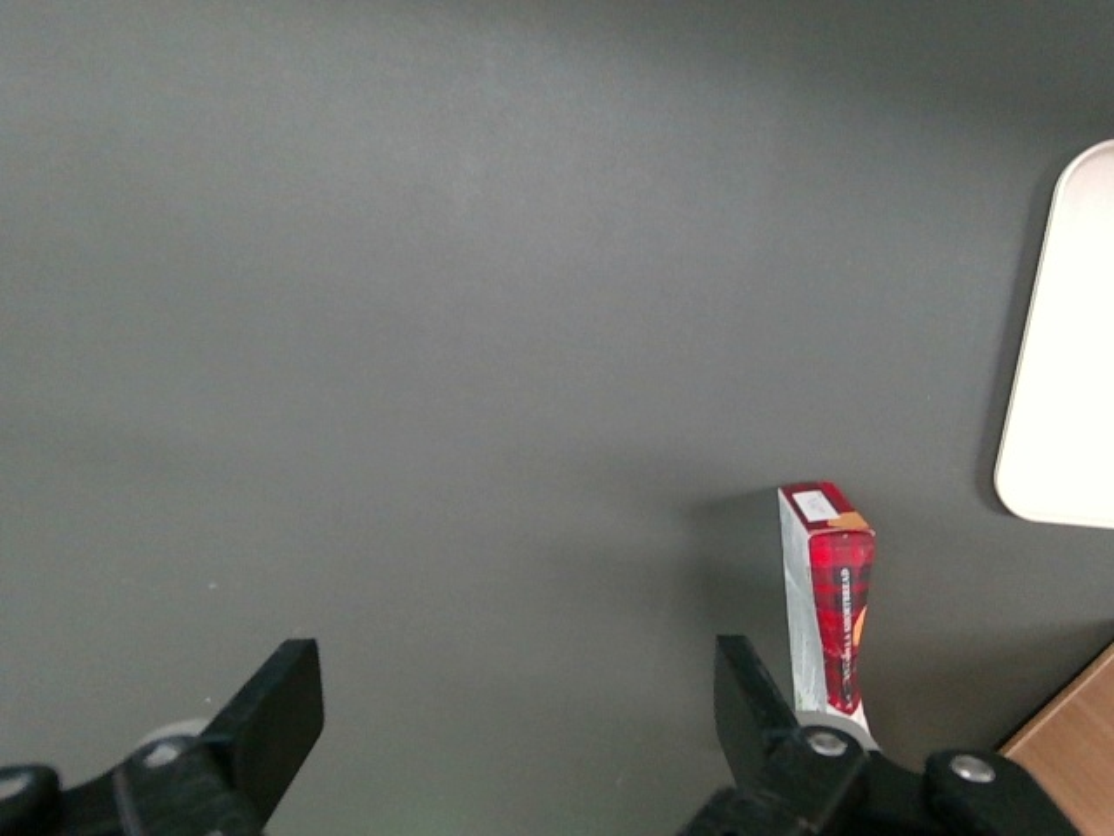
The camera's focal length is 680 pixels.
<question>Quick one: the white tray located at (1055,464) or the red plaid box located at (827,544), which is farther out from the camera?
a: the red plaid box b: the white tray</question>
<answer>b</answer>
